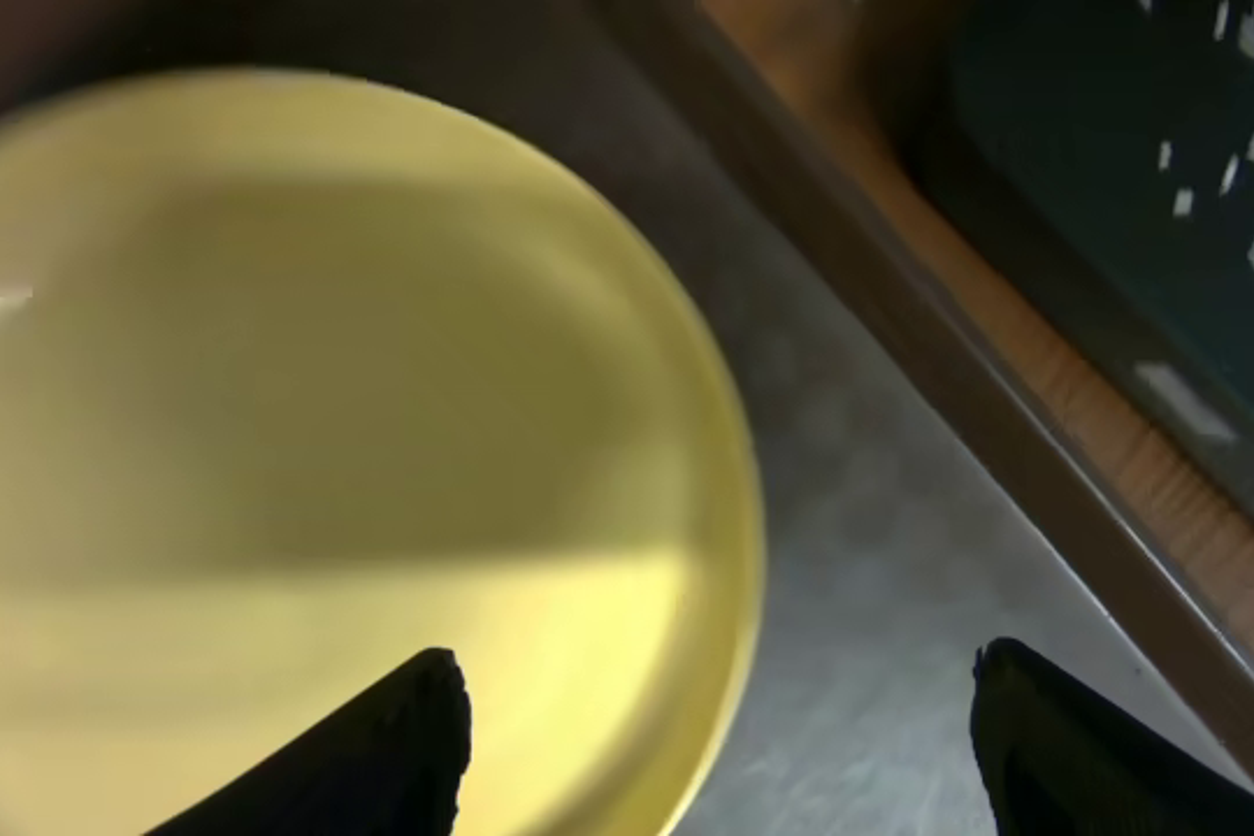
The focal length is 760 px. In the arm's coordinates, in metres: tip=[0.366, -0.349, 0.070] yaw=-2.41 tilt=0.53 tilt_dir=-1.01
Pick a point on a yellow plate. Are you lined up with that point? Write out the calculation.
Yellow plate: pixel (310, 419)
Spot straight below the gripper: (668, 593)
Gap right in the picture ≈ -0.079 m
Gap up in the picture ≈ 0.038 m
Picture right, in the arm's axes = (cos(yaw), sin(yaw)) = (cos(-2.41), sin(-2.41)) = (-0.744, -0.668)
Picture up, in the arm's axes = (-sin(yaw), cos(yaw)) = (0.668, -0.744)
Move = gap right · picture right + gap up · picture up = -0.079 · (-0.744, -0.668) + 0.038 · (0.668, -0.744) = (0.084, 0.025) m
Target = tip + move = (0.366, -0.349) + (0.084, 0.025) = (0.450, -0.324) m
Length of the move = √(0.084² + 0.025²) = 0.088 m
Lined up (within 0.02 m)? 0.088 ≥ 0.02, so no
